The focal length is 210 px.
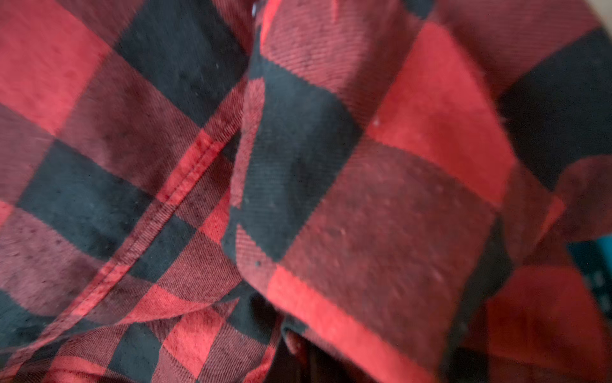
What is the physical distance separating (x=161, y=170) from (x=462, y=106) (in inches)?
4.62

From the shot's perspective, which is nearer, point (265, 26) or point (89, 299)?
point (265, 26)

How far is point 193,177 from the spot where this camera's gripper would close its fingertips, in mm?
74

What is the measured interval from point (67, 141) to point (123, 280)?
6.0cm

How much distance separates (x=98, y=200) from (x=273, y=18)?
0.314 feet

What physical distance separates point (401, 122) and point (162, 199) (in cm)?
10.0

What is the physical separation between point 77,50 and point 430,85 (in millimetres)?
123

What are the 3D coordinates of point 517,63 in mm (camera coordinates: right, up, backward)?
(78, 42, -78)

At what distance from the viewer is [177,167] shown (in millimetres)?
96

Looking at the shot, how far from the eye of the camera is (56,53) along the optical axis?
74 mm

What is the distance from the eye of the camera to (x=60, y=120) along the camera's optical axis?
7.9 centimetres

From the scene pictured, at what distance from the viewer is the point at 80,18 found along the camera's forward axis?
0.07 m

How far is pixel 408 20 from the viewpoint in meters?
0.07

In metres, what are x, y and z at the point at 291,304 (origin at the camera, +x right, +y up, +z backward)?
(-0.004, -0.035, -0.069)

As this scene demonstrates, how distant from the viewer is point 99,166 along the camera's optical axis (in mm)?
85

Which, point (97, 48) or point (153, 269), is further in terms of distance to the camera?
point (153, 269)

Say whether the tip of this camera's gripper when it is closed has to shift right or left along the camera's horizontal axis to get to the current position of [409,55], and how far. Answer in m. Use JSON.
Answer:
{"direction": "right", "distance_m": 0.035}

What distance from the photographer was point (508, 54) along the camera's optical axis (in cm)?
7.7

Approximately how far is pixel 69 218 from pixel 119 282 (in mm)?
36

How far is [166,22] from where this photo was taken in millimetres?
81

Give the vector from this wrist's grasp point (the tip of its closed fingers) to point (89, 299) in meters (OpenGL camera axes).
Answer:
(-0.100, 0.001, -0.005)

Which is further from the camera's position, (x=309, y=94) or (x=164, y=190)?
(x=164, y=190)

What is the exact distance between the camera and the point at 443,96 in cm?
6.9

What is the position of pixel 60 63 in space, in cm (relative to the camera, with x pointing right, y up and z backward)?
(-8.5, 4.0, -7.5)
